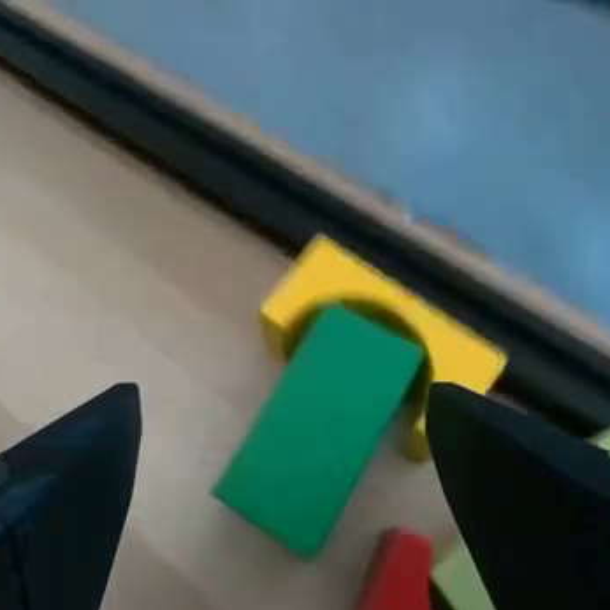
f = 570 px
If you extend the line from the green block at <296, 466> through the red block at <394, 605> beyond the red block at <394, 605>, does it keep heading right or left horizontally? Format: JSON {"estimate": "right"}
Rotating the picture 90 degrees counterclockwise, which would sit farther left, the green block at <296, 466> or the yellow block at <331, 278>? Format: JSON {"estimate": "the yellow block"}
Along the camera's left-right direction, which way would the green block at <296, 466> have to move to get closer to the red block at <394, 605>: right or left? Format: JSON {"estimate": "right"}
